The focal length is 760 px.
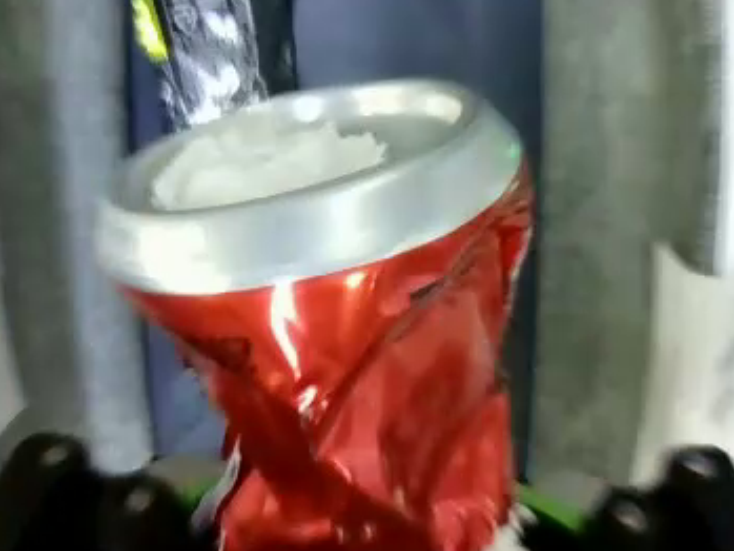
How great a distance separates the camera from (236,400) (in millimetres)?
86

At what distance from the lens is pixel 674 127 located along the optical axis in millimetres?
210

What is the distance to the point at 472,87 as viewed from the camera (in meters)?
0.27

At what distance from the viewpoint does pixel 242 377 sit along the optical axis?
8.4 centimetres

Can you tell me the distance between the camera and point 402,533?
8.9 cm

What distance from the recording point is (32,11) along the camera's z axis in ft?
0.80

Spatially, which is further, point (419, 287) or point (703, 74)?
point (703, 74)

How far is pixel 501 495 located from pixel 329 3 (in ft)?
0.70

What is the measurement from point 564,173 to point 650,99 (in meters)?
0.05

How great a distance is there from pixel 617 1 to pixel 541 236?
0.09 m

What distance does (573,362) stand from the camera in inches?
11.06

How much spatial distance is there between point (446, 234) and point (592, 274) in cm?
19.7

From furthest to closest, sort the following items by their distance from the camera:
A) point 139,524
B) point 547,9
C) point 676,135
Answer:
1. point 547,9
2. point 676,135
3. point 139,524

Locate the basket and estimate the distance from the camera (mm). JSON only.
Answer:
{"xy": [625, 106], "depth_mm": 244}

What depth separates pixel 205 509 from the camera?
0.10 meters

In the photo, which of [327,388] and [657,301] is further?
[657,301]

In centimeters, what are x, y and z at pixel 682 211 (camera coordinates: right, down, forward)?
(8.9, -1.7, 20.3)

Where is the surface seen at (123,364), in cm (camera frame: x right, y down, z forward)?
(-10.0, 3.8, 30.4)
